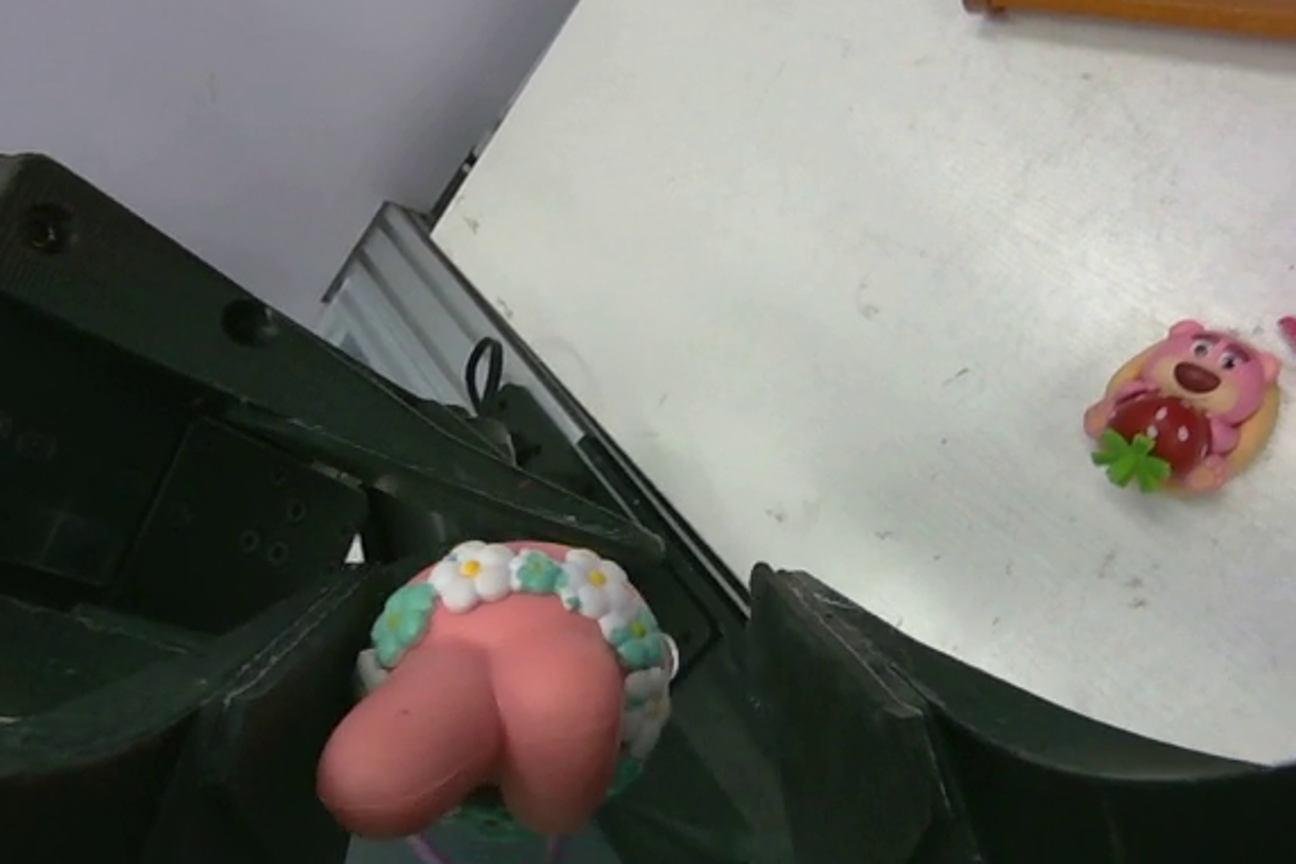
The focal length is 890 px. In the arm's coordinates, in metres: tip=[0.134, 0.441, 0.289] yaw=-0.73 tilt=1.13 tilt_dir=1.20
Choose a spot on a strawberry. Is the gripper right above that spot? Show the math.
Strawberry: at (1184, 412)
Spot straight below the gripper: (573, 543)
Gap right in the image ≈ 0.080 m
Gap up in the image ≈ 0.046 m
Image right, in the arm's axes = (cos(yaw), sin(yaw)) = (cos(-0.73), sin(-0.73)) = (0.745, -0.667)
Image up, in the arm's axes = (-sin(yaw), cos(yaw)) = (0.667, 0.745)
Move = gap right × image right + gap up × image up = 0.080 × (0.745, -0.667) + 0.046 × (0.667, 0.745) = (0.090, -0.019) m
Target = tip + move = (0.134, 0.441) + (0.090, -0.019) = (0.224, 0.422) m
Length of the move = √(0.090² + (-0.019)²) = 0.092 m
Lined up (within 0.02 m)? 0.092 ≥ 0.02, so no
